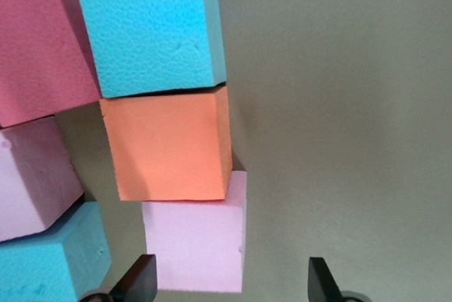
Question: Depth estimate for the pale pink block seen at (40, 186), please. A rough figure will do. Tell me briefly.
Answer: Depth: 19 centimetres.

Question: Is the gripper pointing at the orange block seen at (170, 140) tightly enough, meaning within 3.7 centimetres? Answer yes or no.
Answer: No

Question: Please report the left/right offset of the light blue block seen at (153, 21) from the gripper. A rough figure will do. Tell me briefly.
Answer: Something like 4 centimetres left.

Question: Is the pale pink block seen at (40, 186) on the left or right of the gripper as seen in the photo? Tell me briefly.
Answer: Left!

